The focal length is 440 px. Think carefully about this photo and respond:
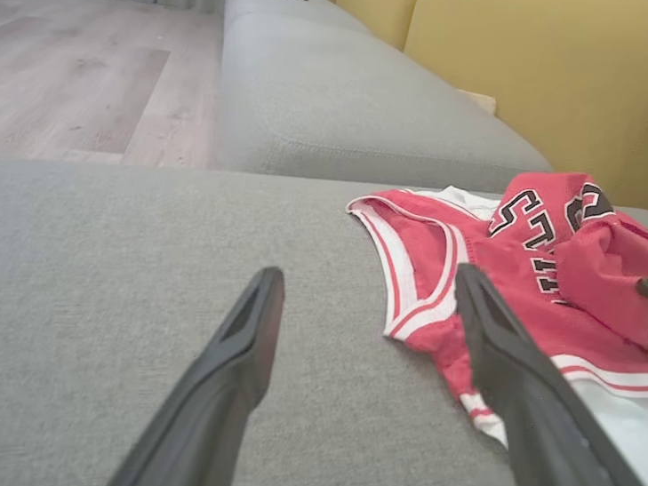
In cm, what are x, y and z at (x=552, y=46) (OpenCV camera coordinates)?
(47.5, -41.1, 85.4)

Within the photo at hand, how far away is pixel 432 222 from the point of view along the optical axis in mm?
330

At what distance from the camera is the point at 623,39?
690 millimetres

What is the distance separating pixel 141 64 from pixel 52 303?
1961 millimetres

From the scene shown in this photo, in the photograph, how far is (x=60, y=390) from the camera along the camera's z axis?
0.653ft

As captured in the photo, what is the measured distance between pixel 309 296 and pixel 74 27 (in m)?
2.574

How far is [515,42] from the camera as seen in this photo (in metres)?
0.970

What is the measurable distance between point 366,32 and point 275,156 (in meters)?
1.275

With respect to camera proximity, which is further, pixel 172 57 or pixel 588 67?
pixel 172 57

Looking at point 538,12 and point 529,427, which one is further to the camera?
point 538,12

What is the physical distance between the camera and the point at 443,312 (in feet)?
0.855

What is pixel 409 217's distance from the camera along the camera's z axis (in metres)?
0.353

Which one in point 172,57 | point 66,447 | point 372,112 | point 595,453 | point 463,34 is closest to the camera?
point 595,453

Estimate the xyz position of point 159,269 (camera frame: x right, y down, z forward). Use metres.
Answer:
(-0.099, 0.016, 0.273)

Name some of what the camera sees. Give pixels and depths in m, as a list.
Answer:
- grey sofa seat [321,107]: 0.692 m

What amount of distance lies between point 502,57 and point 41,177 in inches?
39.68

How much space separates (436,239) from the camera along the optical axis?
319 millimetres

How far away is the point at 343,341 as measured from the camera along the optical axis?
24.4 cm
